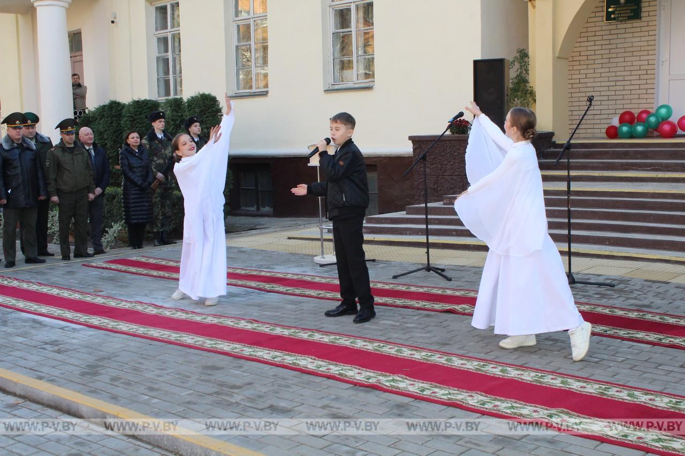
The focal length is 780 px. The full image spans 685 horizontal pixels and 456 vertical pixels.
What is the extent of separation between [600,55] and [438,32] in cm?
307

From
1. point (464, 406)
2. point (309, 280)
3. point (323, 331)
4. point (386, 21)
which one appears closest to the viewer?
point (464, 406)

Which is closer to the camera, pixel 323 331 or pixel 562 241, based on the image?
pixel 323 331

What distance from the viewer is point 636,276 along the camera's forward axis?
8.42m

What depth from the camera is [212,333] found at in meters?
6.76

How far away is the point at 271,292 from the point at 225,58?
10.1 metres

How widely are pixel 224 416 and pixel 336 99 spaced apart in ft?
37.5

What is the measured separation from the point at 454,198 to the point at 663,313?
18.6 feet

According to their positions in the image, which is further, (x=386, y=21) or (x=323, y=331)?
(x=386, y=21)

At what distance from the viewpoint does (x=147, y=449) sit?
4.52m

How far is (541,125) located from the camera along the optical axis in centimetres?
1356

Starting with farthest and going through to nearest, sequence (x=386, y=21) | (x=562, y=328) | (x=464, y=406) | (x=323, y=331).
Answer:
(x=386, y=21)
(x=323, y=331)
(x=562, y=328)
(x=464, y=406)

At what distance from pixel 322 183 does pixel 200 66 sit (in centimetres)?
1179

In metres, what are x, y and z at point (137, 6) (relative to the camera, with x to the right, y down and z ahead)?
(-5.01, -5.42, 19.17)

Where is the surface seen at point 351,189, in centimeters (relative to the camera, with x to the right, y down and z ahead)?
(8, -34, 684)

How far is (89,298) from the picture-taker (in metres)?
8.44

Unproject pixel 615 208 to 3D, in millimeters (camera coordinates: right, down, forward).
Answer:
(3806, -269, 10938)

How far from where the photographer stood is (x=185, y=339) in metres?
6.62

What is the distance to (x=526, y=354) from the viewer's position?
5.78 metres

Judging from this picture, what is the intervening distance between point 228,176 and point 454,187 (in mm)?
4736

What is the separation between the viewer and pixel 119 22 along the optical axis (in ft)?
64.3

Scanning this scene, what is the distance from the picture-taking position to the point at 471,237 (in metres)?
11.2

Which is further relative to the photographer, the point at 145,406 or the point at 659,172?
the point at 659,172
